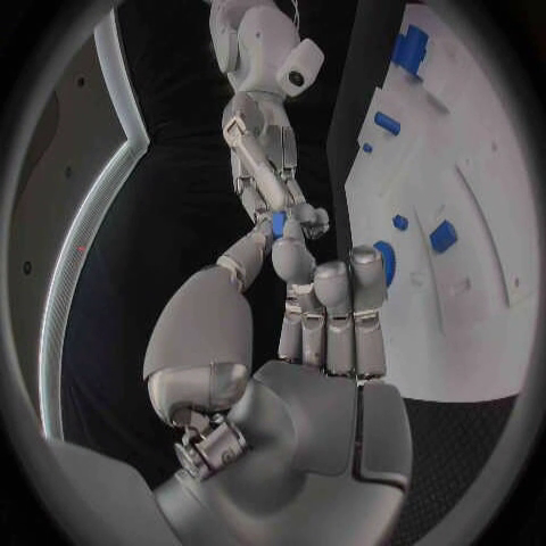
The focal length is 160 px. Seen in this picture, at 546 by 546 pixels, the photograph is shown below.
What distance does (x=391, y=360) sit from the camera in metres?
0.155

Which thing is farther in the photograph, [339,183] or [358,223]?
[339,183]

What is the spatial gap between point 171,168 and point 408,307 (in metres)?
1.019

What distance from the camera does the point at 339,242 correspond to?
0.428 metres

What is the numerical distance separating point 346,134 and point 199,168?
68.0 centimetres

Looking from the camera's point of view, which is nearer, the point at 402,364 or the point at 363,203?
the point at 402,364

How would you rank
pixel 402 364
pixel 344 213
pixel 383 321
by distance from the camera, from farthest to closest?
pixel 344 213
pixel 383 321
pixel 402 364

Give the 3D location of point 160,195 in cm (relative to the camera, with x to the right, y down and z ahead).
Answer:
(-59.4, -32.4, 64.2)

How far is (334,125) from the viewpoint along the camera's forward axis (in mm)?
463

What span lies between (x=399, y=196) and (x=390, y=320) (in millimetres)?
133

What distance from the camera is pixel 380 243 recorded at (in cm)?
18.7

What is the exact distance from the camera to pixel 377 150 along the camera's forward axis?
0.630 feet

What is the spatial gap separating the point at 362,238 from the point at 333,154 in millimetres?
380

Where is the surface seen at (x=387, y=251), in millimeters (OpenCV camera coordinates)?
(148, -22, 172)

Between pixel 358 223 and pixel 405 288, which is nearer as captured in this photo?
pixel 405 288

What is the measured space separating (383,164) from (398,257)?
0.392ft

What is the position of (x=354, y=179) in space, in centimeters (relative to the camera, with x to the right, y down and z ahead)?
(18.4, -17.3, 30.7)

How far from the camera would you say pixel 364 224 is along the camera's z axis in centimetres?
26.4

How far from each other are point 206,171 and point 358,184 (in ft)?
2.280

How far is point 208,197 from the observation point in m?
0.631

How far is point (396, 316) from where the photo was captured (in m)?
0.158

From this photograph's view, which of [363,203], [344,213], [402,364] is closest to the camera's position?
[402,364]

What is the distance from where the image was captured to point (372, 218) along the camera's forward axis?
0.231 meters
